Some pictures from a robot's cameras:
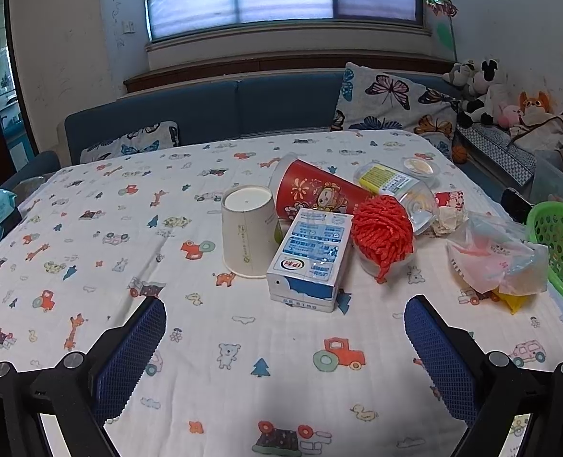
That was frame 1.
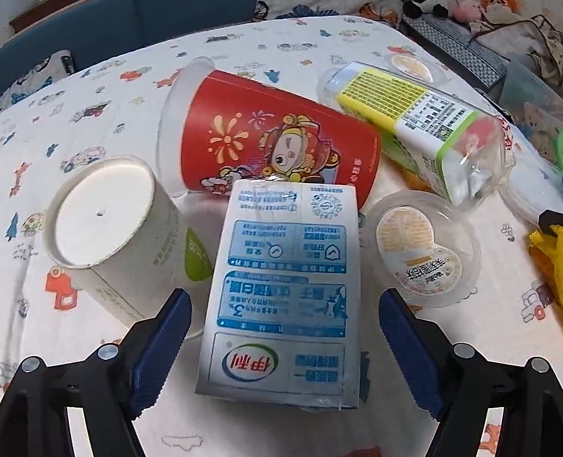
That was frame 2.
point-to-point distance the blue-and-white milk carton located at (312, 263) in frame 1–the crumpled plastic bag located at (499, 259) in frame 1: 19 centimeters
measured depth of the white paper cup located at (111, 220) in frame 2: 9 centimeters
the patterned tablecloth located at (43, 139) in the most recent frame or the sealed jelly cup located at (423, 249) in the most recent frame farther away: the patterned tablecloth
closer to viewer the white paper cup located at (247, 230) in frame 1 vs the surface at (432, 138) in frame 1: the white paper cup located at (247, 230) in frame 1
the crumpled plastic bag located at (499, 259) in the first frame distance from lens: 23 centimeters
